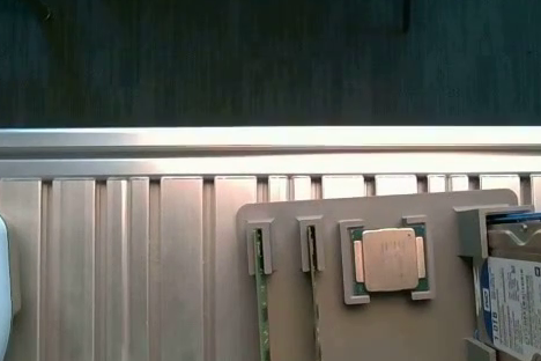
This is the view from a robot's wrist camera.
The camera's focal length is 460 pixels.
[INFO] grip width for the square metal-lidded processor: 3.8 centimetres
